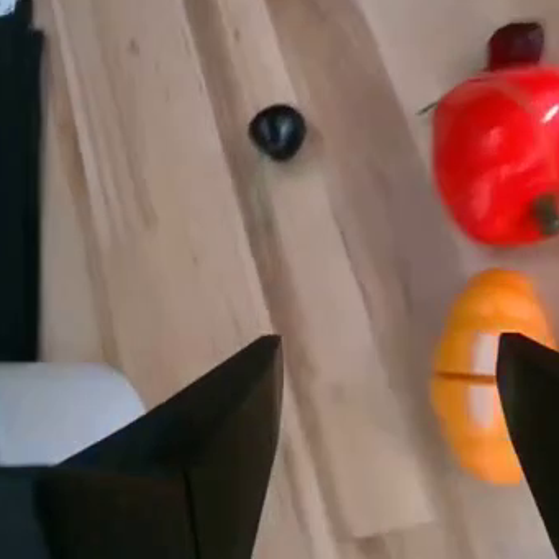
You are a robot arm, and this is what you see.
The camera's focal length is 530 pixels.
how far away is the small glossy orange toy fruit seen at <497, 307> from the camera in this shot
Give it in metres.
0.176 m
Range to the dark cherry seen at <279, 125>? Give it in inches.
9.0 in
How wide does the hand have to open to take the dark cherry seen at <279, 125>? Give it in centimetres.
2.3 cm
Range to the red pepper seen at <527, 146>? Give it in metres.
0.155 m
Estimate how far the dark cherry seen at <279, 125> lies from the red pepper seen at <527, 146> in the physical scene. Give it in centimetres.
11.2 cm
